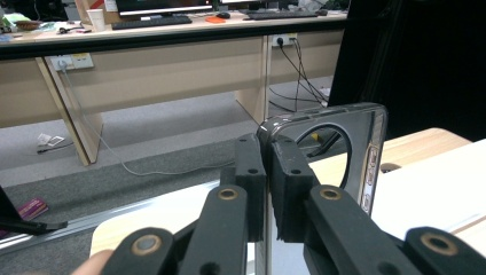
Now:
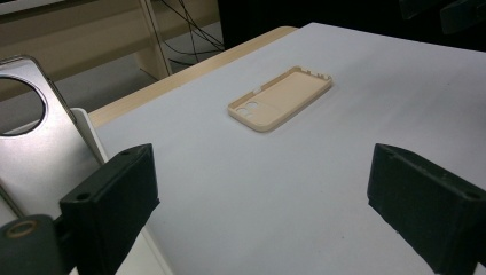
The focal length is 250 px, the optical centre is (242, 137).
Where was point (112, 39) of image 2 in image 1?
[228, 75]
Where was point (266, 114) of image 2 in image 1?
out of view
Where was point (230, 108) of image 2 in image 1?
hidden
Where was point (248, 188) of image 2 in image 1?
out of view
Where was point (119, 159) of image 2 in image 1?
on the gripper
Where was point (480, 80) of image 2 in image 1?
out of view
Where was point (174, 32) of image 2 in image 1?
[282, 79]
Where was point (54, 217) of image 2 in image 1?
out of view
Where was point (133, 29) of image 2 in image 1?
[248, 70]
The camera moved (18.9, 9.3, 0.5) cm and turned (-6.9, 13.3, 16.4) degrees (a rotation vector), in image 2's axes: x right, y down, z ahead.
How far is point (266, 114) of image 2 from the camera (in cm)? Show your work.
Same point in image 1: out of view, so can't triangulate
Estimated depth ≈ 36.4 cm
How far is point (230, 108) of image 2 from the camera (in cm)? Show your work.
Same point in image 1: hidden, so can't triangulate
Estimated depth ≈ 36.7 cm
